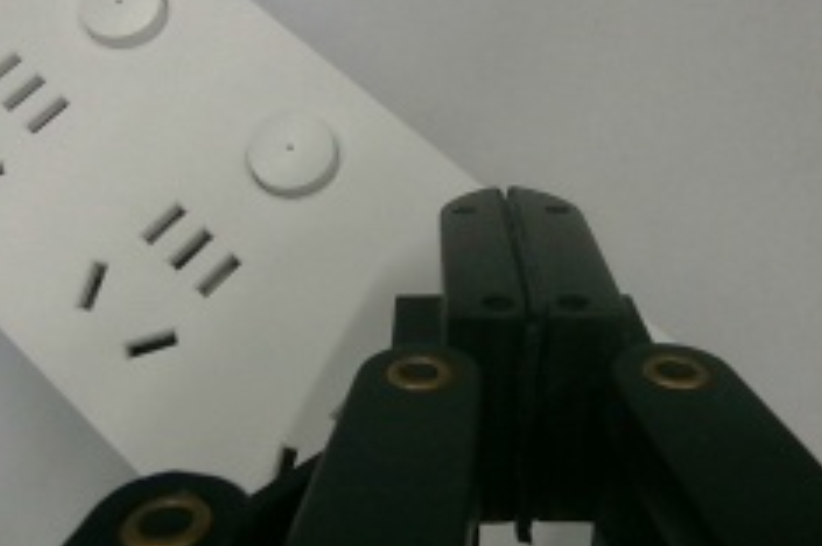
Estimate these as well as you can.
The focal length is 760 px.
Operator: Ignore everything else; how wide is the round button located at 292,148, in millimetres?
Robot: 15 millimetres
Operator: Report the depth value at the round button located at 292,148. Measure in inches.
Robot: 4.9 inches
